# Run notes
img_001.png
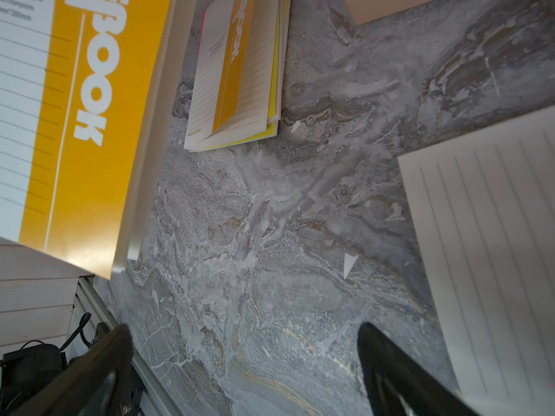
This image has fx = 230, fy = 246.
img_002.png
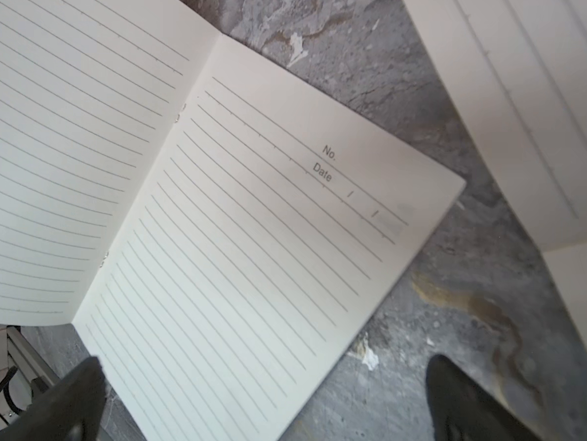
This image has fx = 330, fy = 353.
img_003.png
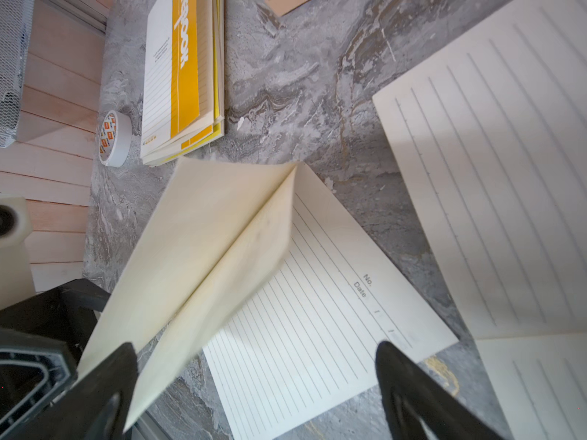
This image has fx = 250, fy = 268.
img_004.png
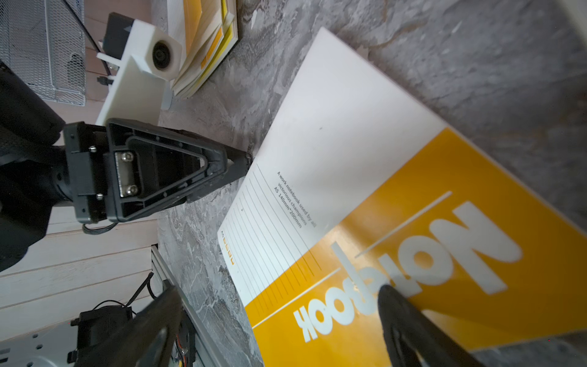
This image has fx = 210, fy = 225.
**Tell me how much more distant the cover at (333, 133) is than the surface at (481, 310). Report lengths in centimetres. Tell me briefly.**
Roughly 4.5 cm farther from the camera.

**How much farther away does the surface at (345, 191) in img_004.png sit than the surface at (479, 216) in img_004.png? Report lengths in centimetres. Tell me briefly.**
Estimated 4.1 cm.

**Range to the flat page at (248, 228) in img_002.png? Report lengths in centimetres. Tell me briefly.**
Approximately 16.7 cm.

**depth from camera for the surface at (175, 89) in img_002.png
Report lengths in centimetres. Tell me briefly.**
Maybe 17.9 cm.

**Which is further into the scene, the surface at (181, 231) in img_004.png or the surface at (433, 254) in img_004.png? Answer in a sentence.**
That's the surface at (181, 231) in img_004.png.

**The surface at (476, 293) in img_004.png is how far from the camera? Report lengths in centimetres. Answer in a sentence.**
I'd estimate 7.4 cm.

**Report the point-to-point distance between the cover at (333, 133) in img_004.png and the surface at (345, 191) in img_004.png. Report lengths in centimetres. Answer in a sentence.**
The distance is about 3.2 cm.

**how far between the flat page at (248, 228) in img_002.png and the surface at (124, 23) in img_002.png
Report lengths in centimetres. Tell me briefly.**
About 11.8 cm apart.

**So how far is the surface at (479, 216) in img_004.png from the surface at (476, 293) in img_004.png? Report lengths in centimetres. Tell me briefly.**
Looks like 2.6 cm.

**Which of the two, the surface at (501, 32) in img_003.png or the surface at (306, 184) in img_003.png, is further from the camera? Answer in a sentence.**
It's the surface at (306, 184) in img_003.png.

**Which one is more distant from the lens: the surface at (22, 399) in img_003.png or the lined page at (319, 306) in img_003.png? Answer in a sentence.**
The lined page at (319, 306) in img_003.png is the more distant one.

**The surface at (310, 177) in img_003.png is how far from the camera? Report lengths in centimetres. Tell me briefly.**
20.0 cm.

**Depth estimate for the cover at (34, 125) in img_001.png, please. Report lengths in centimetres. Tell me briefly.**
Roughly 11.6 cm.

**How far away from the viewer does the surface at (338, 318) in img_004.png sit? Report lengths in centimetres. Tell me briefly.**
11.9 cm from the camera.

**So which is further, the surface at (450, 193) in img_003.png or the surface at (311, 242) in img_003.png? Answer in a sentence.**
It's the surface at (311, 242) in img_003.png.

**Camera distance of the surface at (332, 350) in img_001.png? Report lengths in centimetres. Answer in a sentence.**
Its depth is about 19.2 cm.

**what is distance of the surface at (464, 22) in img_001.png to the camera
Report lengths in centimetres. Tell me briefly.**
Maybe 17.8 cm.

